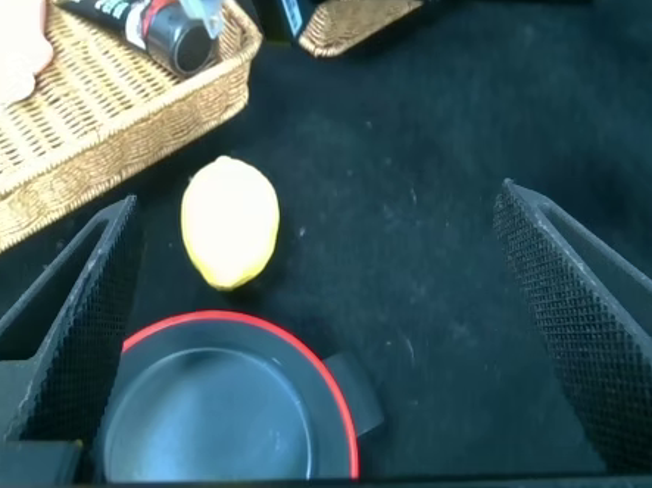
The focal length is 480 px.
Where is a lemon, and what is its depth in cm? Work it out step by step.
Pixel: (228, 199)
Edge pixels: (230, 158), (230, 288)
Span in the image = 288 - 158 = 130 px
True span ~ 8.4 cm
Depth = focal length * true span / span in the image = 480 * 8.4 / 130 = 31.0 cm
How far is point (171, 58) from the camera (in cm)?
35.1
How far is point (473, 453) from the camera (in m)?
0.310
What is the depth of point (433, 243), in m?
0.371
